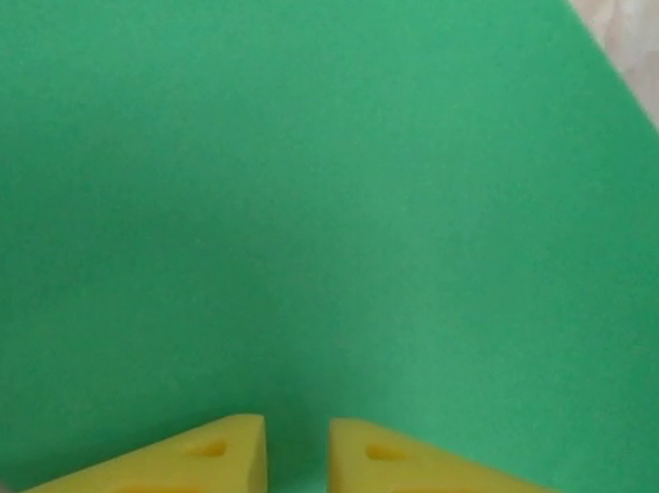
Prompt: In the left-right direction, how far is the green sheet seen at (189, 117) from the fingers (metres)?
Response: 0.015m to the left

